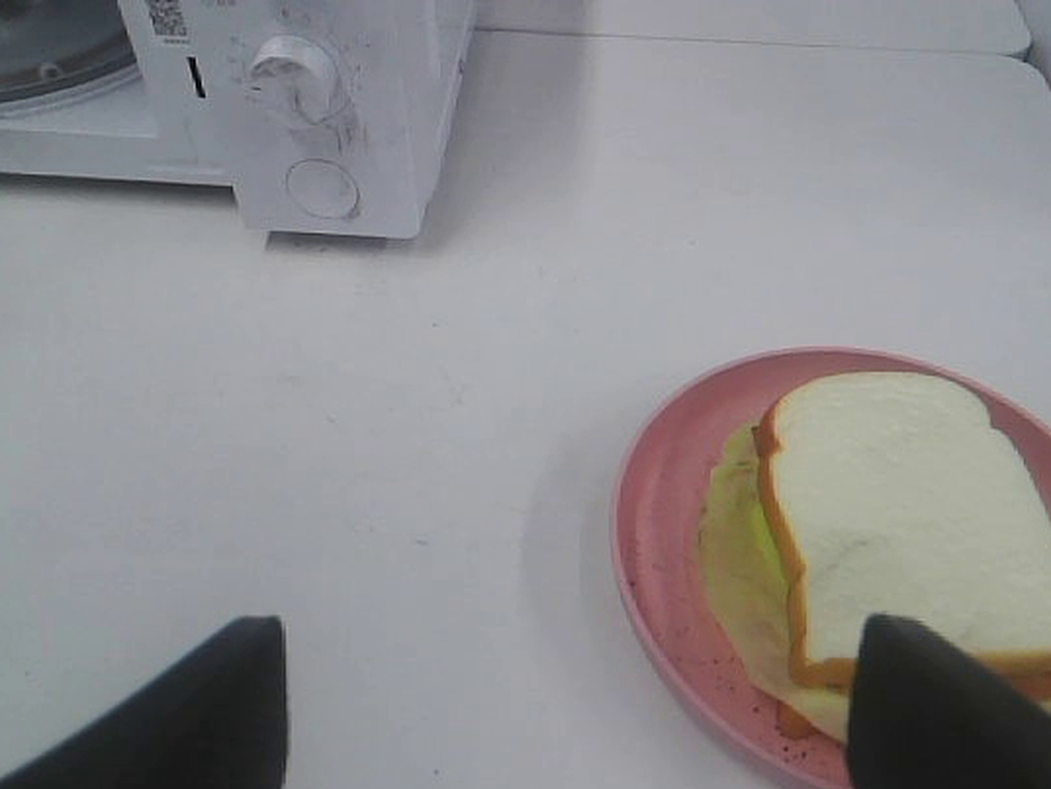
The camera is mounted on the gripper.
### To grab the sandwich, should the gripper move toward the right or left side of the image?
right

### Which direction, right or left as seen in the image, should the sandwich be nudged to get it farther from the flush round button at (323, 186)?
right

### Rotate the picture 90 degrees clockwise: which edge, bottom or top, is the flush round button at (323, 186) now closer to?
top

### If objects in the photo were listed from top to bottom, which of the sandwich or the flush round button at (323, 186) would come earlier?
the flush round button

